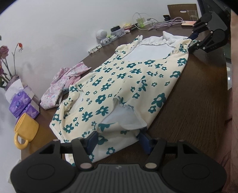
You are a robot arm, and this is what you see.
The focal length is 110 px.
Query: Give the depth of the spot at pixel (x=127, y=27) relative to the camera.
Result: 0.788 m
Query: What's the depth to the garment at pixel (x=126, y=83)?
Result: 0.255 m
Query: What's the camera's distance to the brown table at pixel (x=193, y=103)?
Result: 0.161 m
